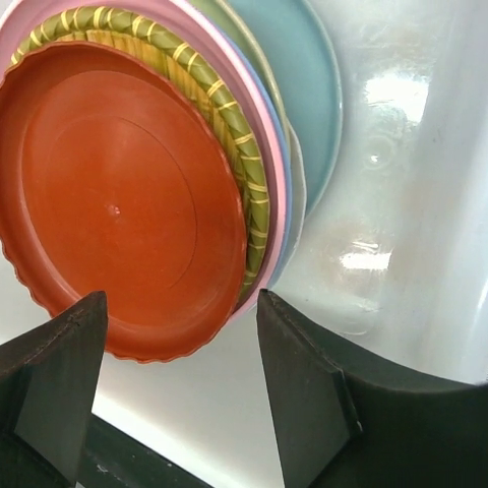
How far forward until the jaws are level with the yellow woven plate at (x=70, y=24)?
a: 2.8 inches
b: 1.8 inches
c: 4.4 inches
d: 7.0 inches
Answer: c: 4.4 inches
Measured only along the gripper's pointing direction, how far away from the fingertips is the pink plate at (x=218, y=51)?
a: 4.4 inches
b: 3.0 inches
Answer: b: 3.0 inches
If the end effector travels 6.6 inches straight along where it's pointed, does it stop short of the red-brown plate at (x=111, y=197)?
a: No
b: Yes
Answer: a: No
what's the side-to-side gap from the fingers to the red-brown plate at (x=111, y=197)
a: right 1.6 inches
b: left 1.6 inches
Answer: b: left 1.6 inches
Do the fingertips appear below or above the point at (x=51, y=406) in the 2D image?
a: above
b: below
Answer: a: above
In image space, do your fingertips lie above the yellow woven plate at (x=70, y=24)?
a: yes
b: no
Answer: b: no
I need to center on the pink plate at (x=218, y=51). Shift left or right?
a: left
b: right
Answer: b: right
